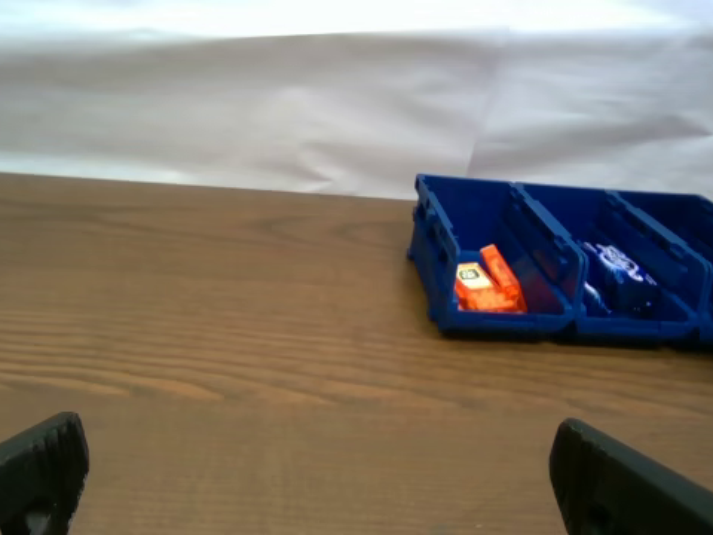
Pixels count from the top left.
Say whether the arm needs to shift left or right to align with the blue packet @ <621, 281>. Right, as far as I can tell.
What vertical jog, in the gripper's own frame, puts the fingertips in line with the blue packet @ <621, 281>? Move the gripper 11.4 centimetres down.
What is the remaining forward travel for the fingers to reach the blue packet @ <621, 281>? Close to 29.9 centimetres.
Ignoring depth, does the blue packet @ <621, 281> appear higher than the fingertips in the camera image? Yes.
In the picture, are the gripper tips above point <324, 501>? Yes.
